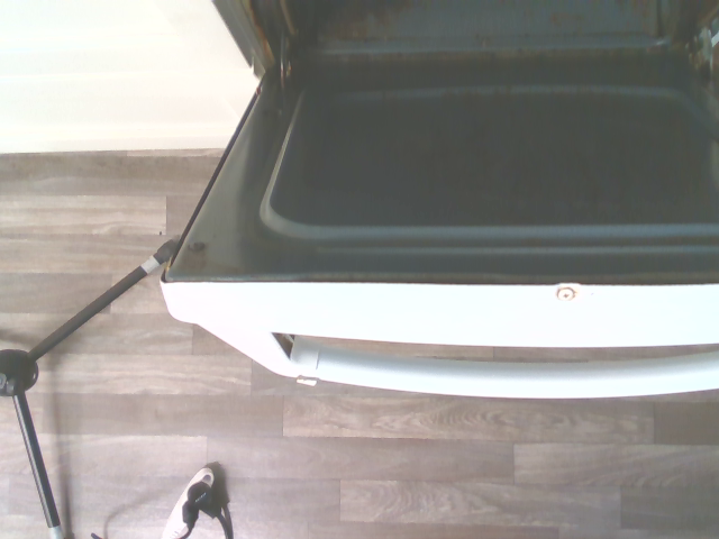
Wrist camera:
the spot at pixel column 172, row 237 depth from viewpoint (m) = 1.156
